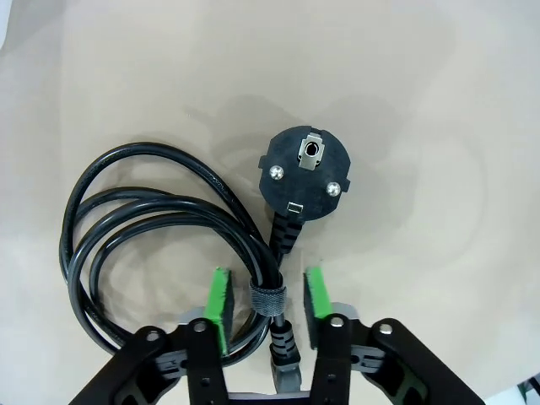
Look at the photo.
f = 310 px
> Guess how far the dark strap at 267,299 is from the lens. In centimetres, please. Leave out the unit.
14.1
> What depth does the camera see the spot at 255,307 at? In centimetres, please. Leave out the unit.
14.5
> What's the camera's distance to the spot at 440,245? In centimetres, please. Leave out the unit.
16.5
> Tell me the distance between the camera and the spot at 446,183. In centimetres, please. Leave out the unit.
15.1
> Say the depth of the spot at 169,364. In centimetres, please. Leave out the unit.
9.5
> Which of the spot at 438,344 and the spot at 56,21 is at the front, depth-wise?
spot at 56,21
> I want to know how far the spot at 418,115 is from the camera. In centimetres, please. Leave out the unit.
13.7
